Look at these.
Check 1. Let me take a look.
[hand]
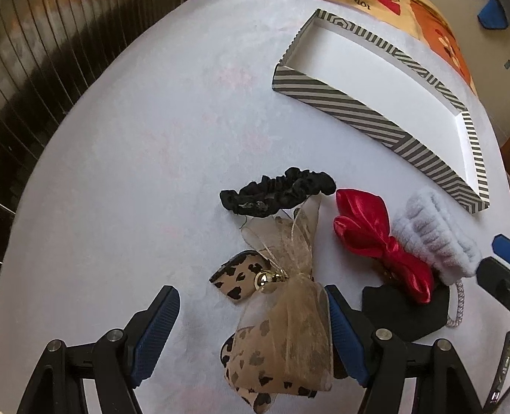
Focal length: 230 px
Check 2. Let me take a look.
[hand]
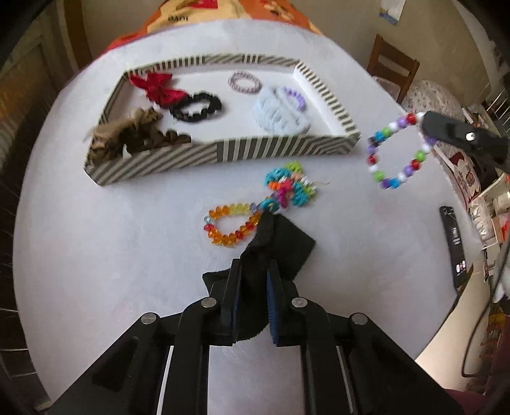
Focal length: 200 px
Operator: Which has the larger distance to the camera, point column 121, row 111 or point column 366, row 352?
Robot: point column 121, row 111
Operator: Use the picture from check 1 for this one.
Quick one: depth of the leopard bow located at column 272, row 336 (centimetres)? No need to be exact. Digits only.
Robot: 8
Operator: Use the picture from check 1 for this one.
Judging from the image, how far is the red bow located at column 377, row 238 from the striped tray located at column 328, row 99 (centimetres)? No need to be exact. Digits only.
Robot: 14
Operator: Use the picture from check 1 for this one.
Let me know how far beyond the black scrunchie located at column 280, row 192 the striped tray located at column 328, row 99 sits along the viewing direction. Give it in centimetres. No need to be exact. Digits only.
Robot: 6
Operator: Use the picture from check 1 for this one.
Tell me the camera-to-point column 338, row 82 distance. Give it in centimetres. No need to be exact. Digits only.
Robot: 25
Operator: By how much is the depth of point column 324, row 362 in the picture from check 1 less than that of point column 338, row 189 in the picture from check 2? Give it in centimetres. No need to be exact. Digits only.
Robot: 14
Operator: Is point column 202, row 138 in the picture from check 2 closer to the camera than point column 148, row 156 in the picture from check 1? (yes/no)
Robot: no
